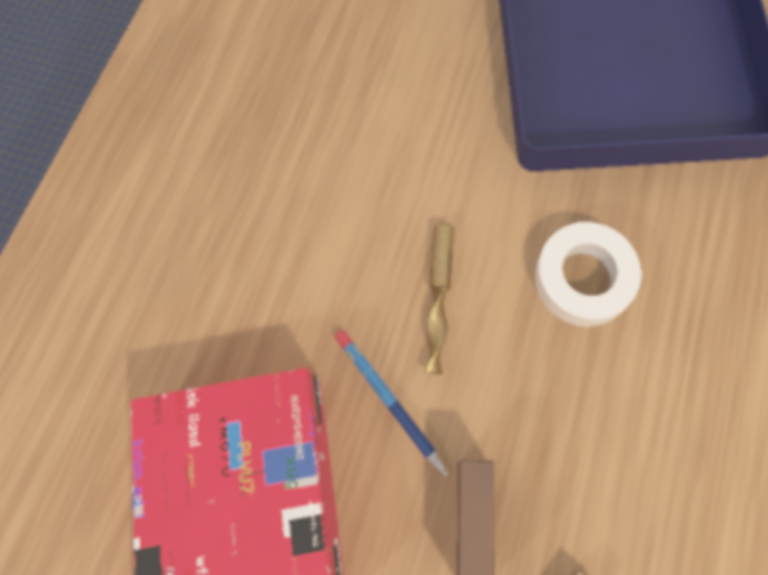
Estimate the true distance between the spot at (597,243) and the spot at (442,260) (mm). Approximately 91 mm.
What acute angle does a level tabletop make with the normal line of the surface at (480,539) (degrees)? Approximately 90°.
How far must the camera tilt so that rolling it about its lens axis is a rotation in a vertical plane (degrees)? Approximately 74°.
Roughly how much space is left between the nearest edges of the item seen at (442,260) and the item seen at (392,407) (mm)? Approximately 22 mm.
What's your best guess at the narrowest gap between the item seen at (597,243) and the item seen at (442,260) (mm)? Approximately 50 mm.
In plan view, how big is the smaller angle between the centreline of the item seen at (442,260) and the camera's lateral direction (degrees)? Approximately 85°.
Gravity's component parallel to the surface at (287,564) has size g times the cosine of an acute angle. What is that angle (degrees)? Approximately 90°.
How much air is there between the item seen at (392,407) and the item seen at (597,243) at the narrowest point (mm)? Approximately 102 mm.
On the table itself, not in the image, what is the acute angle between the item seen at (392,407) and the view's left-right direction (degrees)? Approximately 53°.
